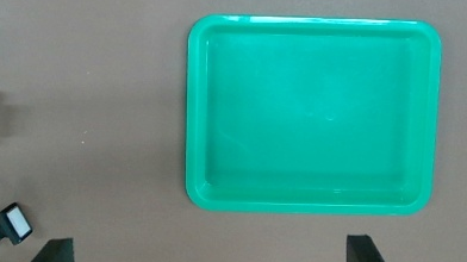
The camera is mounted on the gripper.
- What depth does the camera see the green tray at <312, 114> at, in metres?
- Looks like 0.637 m.
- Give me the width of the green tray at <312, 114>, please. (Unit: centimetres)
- roughly 33.4 cm
